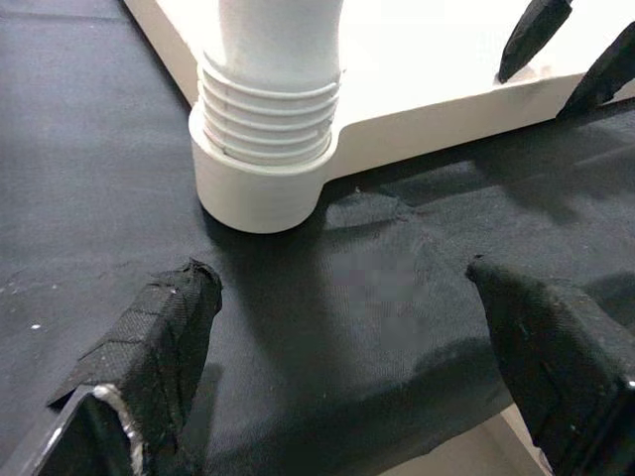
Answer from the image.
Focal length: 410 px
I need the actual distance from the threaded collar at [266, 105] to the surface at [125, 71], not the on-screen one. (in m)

0.131 metres

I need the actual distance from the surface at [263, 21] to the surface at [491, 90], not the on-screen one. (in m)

0.134 metres

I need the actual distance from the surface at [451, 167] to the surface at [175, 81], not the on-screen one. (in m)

0.152 metres

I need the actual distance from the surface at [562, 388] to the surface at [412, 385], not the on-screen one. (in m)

0.072 metres

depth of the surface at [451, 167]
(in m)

0.213 metres

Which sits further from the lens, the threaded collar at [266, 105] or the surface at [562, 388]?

The threaded collar at [266, 105]

